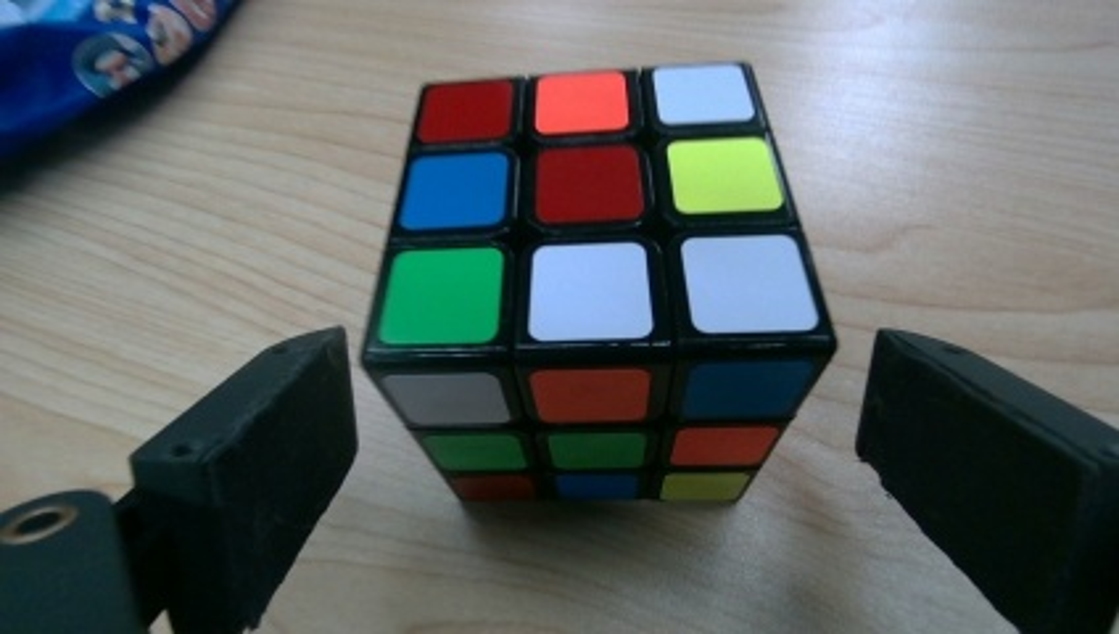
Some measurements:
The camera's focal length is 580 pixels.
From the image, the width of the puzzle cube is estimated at 2.1 inches.
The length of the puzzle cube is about 3.0 inches.
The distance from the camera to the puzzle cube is 2.8 inches.
